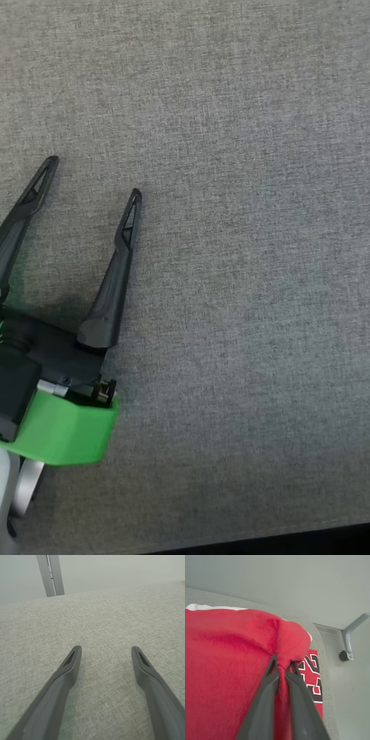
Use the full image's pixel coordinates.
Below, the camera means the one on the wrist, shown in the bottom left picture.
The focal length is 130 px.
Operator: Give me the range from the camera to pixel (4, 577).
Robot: 18.1 in.
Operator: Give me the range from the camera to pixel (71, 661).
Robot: 3.4 in.
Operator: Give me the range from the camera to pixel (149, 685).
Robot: 3.0 in.
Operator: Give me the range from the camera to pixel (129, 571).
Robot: 24.9 in.
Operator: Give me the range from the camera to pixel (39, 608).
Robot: 7.8 in.
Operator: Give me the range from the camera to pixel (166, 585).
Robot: 11.3 in.
